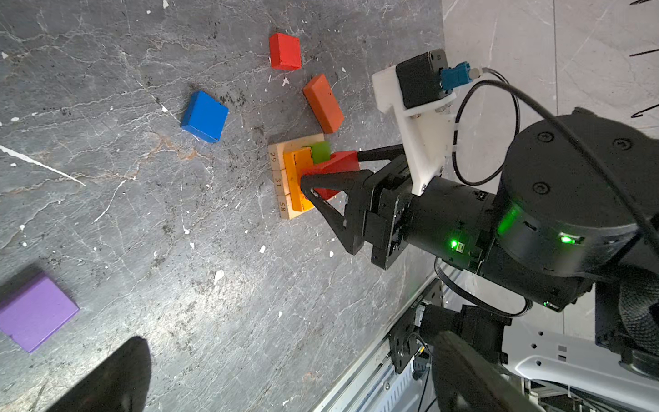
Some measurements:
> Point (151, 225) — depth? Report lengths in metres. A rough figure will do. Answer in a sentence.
Relative to the camera, point (151, 225) sits at a depth of 0.22 metres.
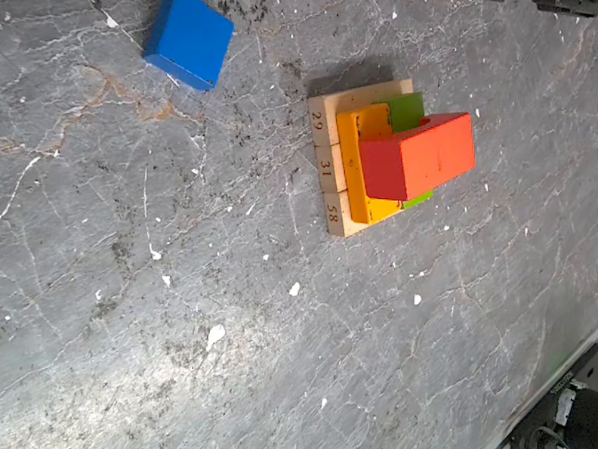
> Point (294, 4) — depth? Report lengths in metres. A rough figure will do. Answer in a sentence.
Relative to the camera, point (294, 4) sits at a depth of 0.27 metres.
